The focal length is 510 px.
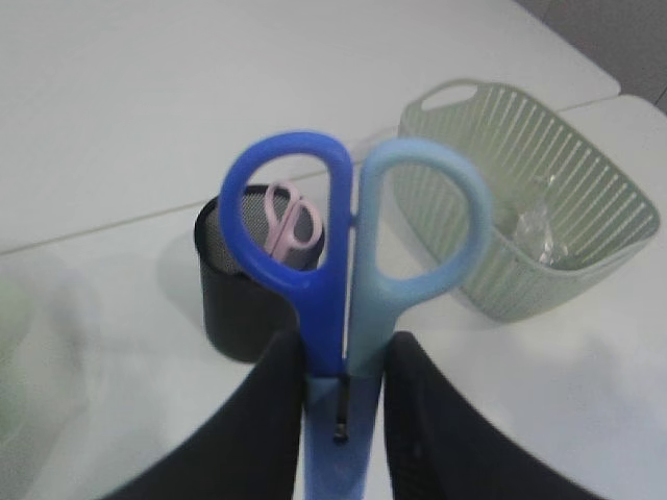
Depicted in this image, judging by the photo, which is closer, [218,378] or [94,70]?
[218,378]

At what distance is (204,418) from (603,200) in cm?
36.8

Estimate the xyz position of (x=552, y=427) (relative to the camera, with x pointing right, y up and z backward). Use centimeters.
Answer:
(16.0, -14.3, -38.0)

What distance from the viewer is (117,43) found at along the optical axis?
61.4cm

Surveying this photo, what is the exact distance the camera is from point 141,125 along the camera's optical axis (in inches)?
20.80

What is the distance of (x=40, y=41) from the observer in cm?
59.6

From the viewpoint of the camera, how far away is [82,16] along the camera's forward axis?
2.104ft

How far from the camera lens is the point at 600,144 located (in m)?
0.619

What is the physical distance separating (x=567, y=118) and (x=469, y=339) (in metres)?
0.368

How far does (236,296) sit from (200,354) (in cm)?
8.4

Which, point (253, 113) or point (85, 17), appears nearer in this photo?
point (253, 113)

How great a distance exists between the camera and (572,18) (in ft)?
4.237

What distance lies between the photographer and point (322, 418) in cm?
11.8

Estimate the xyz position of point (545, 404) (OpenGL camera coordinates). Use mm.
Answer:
(160, -130, -391)

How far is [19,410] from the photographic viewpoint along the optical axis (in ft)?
1.102

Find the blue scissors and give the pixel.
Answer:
(349, 245)

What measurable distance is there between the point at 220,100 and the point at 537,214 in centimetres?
35.3

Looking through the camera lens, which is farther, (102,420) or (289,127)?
(289,127)
